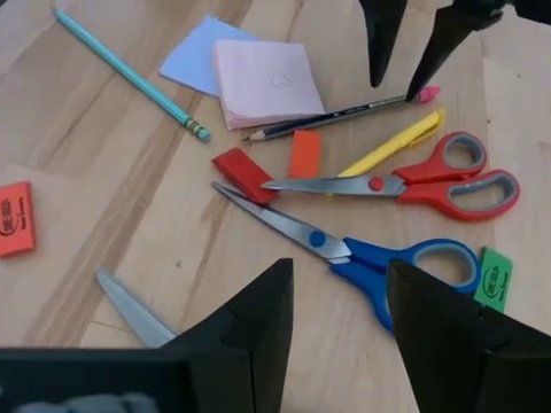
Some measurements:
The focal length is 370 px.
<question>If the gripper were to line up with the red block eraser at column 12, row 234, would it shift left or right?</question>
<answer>left</answer>
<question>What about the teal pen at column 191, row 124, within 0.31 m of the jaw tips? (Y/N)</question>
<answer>Y</answer>
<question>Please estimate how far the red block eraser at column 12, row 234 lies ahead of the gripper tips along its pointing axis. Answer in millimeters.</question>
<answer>91</answer>
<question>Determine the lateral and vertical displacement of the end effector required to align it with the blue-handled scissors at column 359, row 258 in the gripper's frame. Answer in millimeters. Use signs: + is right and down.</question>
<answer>24, 55</answer>
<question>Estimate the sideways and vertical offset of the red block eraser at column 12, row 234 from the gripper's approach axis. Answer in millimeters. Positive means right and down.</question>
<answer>-174, 30</answer>
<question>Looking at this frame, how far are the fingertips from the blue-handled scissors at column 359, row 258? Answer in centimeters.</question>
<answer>13</answer>
